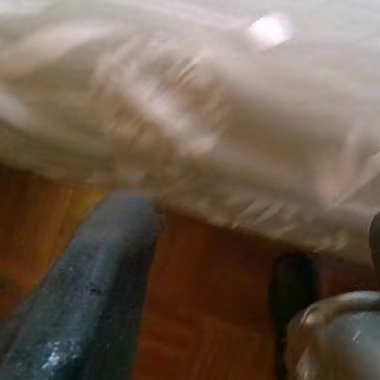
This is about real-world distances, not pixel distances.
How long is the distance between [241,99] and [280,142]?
1.33 inches

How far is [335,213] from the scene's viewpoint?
265 millimetres

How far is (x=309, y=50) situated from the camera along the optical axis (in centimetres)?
24.2

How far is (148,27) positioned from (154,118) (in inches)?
2.08

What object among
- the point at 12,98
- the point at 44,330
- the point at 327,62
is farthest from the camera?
the point at 12,98

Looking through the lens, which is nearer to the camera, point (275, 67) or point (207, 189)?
point (275, 67)

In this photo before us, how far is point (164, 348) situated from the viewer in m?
0.695

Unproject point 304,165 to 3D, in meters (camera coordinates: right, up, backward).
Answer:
(0.068, 0.014, -0.255)

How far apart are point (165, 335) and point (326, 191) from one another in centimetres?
50.9

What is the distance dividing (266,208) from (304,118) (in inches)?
2.93

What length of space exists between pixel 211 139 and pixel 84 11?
4.21 inches

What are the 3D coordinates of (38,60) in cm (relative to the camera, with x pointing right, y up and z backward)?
(-9.3, 7.9, -27.8)

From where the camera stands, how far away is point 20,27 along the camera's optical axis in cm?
27.7

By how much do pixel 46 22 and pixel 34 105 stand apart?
5.2 cm

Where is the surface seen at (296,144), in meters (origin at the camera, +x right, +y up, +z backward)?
(0.062, 0.026, -0.250)

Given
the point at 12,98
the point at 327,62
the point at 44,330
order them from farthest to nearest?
the point at 12,98
the point at 327,62
the point at 44,330

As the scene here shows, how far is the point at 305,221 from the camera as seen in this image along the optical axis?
28.7cm

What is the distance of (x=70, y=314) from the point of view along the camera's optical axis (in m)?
0.060

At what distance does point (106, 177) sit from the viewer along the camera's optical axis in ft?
1.056

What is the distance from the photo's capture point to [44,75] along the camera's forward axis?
0.280 meters

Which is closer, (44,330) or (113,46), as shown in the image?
(44,330)

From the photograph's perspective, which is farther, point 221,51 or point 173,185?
point 173,185

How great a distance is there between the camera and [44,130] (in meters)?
0.299
